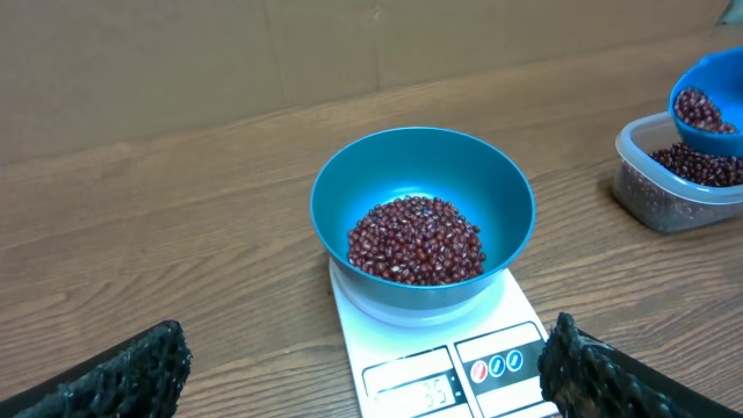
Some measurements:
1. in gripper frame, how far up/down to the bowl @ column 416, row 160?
For the arm to point straight at the bowl @ column 416, row 160, its up/down shift in the end effector's frame is 44 mm down.
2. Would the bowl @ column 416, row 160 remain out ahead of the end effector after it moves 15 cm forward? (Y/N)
Y
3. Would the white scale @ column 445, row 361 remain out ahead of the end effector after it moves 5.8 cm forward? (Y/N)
Y
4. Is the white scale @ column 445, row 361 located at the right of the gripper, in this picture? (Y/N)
Y
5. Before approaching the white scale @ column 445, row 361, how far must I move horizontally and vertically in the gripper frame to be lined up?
The gripper should go 55 mm to the right and 154 mm down.
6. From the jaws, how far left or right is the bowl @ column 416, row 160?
Estimate: 41 mm to the right.
